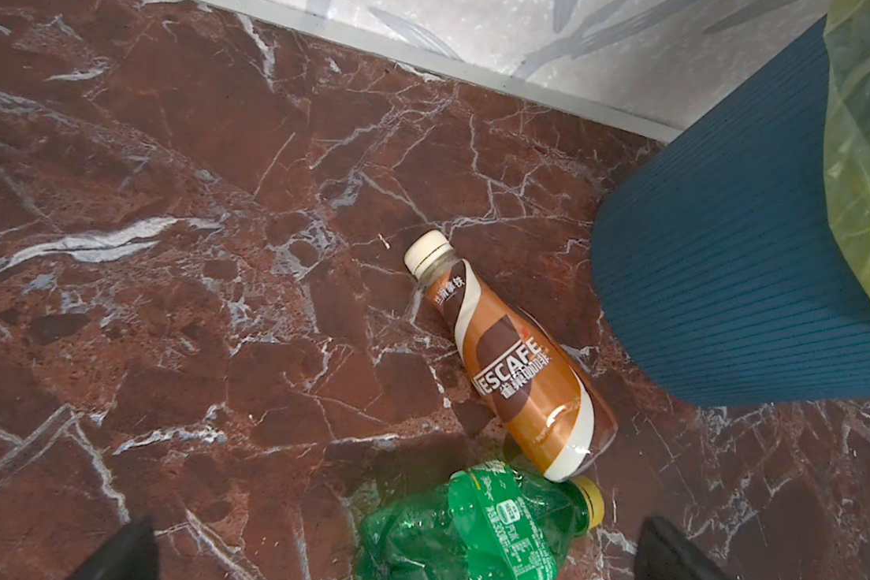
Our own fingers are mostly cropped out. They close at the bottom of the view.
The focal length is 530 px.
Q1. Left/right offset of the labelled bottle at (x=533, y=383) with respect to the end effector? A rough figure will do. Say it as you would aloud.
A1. eighty-six millimetres right

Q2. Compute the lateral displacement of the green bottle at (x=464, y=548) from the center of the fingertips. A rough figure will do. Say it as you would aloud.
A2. thirty-nine millimetres right

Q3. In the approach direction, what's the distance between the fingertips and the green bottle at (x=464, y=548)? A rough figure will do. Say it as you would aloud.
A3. one hundred twenty-six millimetres

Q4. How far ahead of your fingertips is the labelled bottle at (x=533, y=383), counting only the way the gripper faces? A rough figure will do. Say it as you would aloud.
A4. one hundred ninety millimetres

